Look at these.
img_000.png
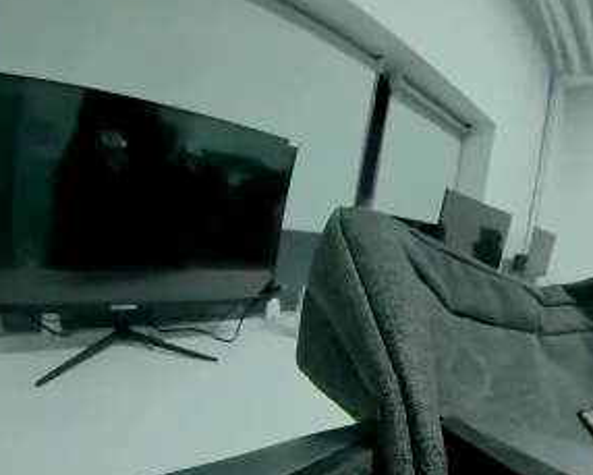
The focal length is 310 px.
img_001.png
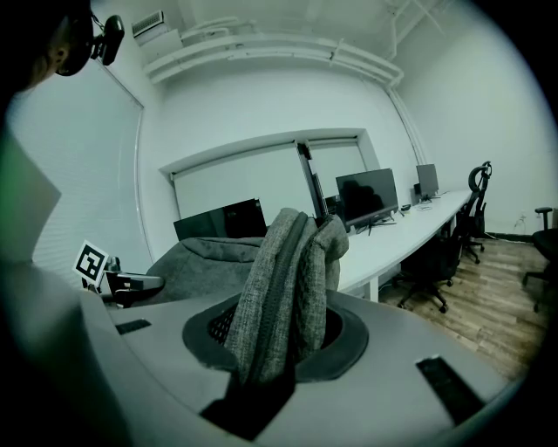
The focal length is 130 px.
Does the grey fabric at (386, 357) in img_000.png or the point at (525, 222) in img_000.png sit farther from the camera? The point at (525, 222) in img_000.png
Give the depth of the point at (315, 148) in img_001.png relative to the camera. 1.29 metres
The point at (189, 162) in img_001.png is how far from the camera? 1.04 metres
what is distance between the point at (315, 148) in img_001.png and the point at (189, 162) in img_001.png 1.27 metres
